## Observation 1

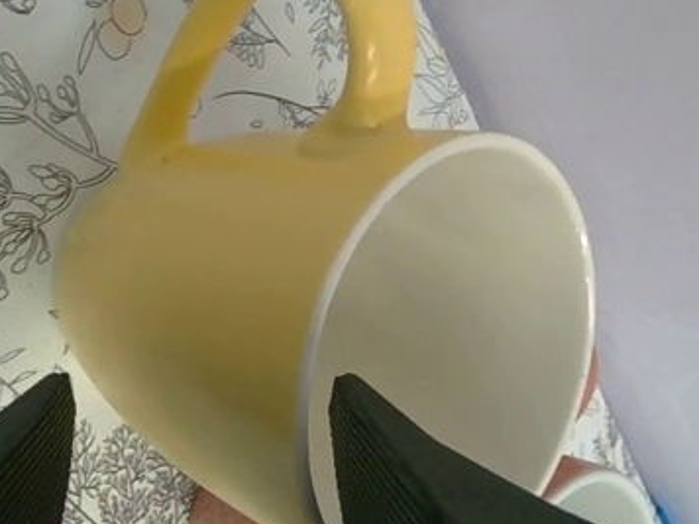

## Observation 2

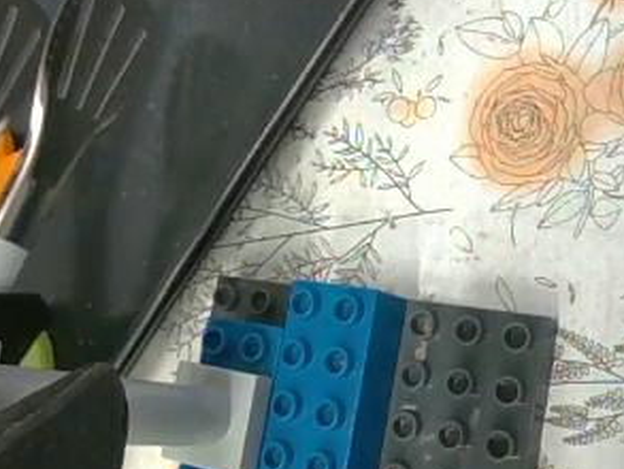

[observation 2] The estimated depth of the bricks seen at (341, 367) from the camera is 277 mm.
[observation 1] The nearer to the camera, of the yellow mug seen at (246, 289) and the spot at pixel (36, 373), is the yellow mug seen at (246, 289).
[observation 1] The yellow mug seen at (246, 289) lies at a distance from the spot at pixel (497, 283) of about 65 mm.
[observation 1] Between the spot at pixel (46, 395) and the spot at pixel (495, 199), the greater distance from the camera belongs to the spot at pixel (495, 199).
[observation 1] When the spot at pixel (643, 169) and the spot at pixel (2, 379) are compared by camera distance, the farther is the spot at pixel (643, 169).
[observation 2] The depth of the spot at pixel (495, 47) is 306 mm.
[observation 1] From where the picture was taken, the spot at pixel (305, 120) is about 253 mm away.
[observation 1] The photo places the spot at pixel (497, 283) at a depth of 179 mm.
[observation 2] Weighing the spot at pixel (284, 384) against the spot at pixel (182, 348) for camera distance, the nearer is the spot at pixel (284, 384).
